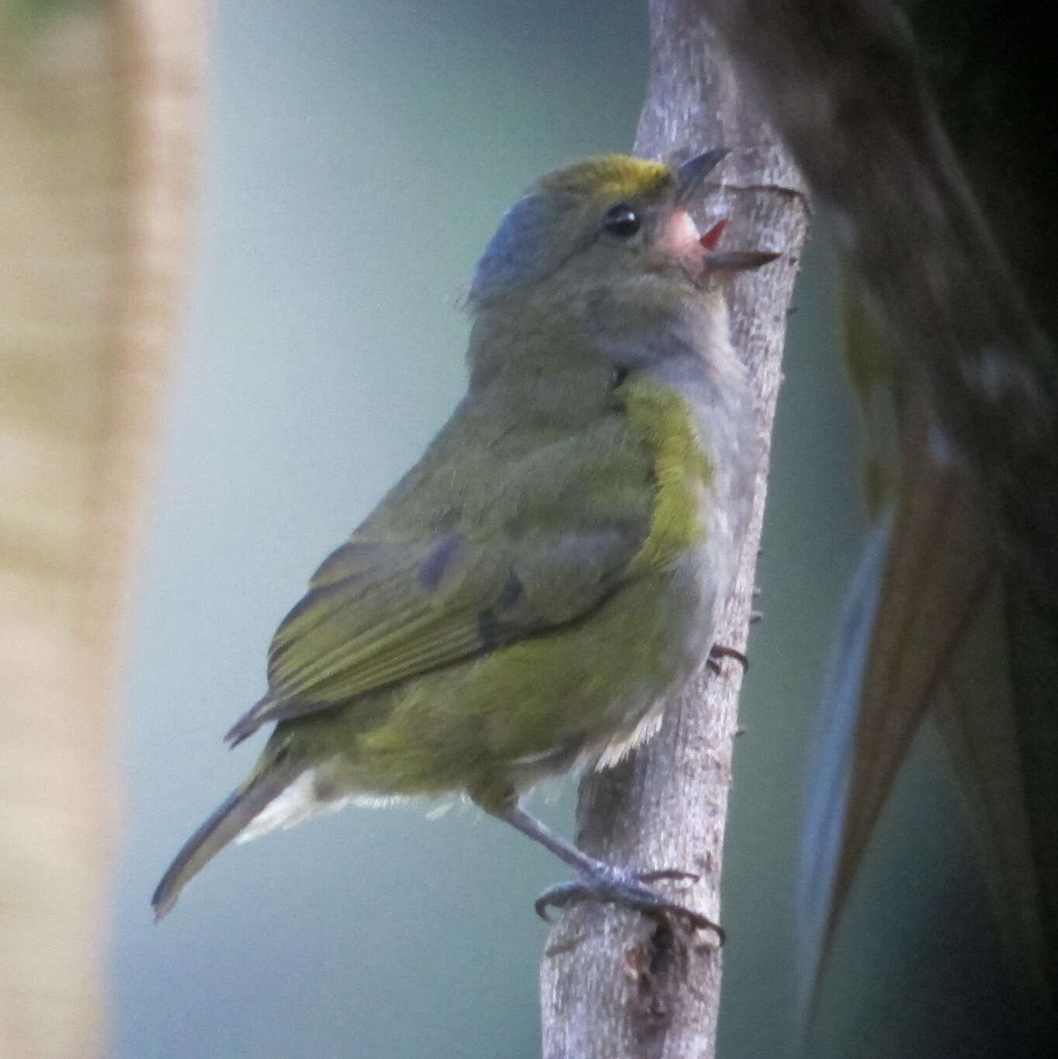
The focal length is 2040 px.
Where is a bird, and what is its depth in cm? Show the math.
Position in the image: (528, 539)
Endpoints: (162, 915), (723, 153)
Span in the image = sqrt((723 - 162)^2 + (915 - 153)^2) = 946 px
Real span ≈ 10.3 cm
Depth = focal length * real span / span in the image = 2040 * 10.3 / 946 = 22.2 cm
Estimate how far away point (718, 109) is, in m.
0.240
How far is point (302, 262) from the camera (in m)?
0.225
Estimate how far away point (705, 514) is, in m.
0.220
